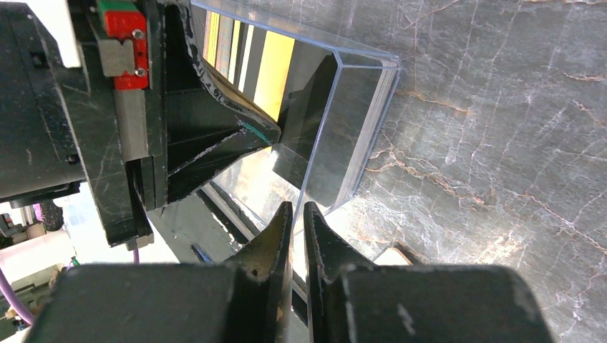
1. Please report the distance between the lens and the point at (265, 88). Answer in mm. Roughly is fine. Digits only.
215
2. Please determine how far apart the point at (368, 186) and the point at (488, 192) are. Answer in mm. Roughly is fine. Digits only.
65
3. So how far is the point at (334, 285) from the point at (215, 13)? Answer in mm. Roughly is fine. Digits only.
238
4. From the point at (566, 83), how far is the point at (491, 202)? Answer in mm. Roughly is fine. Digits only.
58
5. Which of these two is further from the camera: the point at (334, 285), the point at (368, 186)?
point at (368, 186)
